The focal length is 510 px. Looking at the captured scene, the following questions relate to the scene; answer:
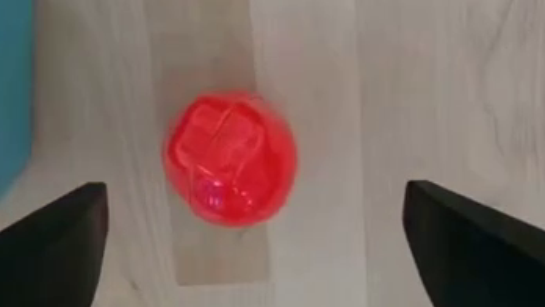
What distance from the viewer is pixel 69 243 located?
0.081 metres

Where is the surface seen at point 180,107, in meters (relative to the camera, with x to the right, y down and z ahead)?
(-0.043, -0.022, 0.234)

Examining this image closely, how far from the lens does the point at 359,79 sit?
0.233 metres

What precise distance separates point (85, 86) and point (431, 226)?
7.09 inches

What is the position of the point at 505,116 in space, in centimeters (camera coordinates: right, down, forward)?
(10.3, -1.7, 24.0)

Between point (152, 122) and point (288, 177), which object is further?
point (152, 122)

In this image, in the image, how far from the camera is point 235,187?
190 millimetres

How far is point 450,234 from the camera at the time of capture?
0.094m

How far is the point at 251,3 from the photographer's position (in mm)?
222

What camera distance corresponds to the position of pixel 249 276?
0.258 metres

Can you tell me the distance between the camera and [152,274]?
10.09 inches

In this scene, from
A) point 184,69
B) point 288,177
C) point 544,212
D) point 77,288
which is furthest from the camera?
point 544,212

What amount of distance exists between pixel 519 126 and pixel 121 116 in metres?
0.181

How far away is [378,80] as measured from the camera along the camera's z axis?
234 millimetres

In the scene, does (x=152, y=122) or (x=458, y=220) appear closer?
(x=458, y=220)

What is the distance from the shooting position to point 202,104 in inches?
7.52

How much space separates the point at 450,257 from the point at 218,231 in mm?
168

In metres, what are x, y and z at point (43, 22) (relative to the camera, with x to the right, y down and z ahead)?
(-0.106, -0.060, 0.220)

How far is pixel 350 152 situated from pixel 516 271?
0.540 ft

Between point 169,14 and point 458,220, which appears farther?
point 169,14

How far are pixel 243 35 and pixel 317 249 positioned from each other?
10.9cm

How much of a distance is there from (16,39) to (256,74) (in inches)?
4.10

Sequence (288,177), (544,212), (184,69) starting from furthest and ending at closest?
(544,212) → (184,69) → (288,177)
